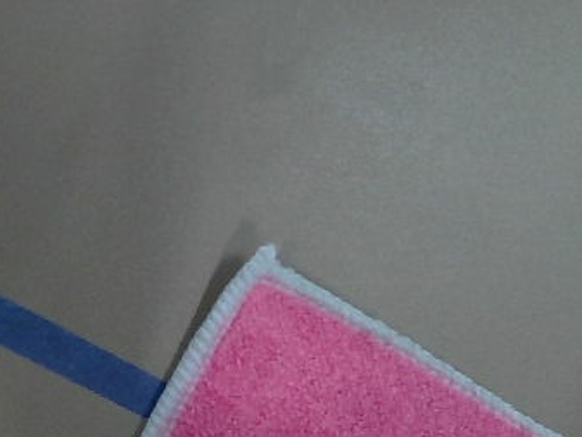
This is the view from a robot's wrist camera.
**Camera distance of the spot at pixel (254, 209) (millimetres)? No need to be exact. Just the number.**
216

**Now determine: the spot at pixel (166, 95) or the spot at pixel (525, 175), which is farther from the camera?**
spot at pixel (525, 175)

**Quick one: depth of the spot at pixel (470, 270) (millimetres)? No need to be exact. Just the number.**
245

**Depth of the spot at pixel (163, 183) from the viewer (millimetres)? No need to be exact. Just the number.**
205

